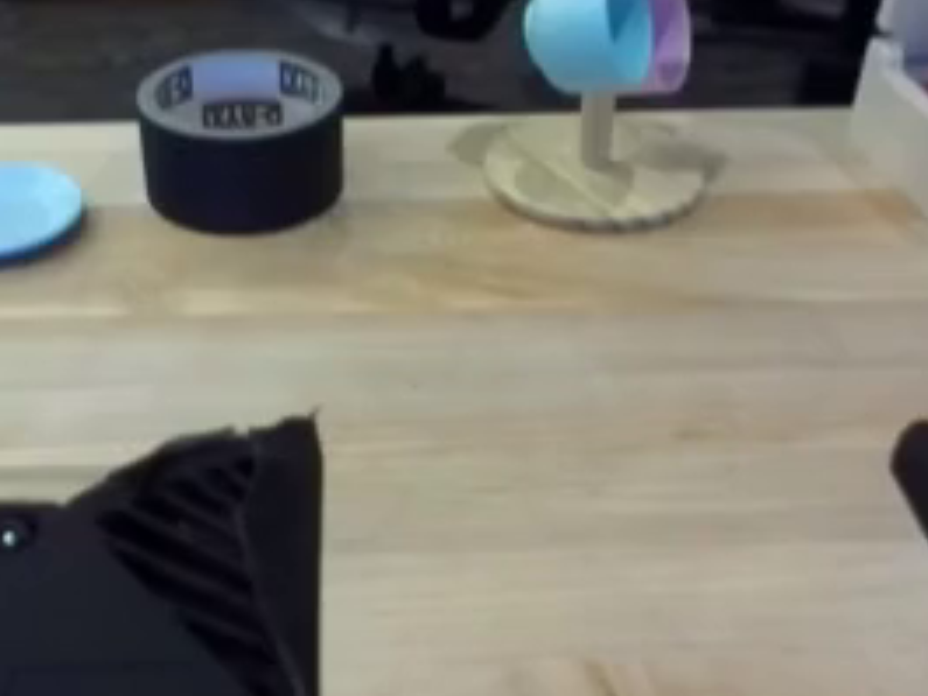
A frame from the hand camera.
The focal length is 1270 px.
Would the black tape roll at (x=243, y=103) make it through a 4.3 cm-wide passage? No
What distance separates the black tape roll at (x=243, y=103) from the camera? 59 cm
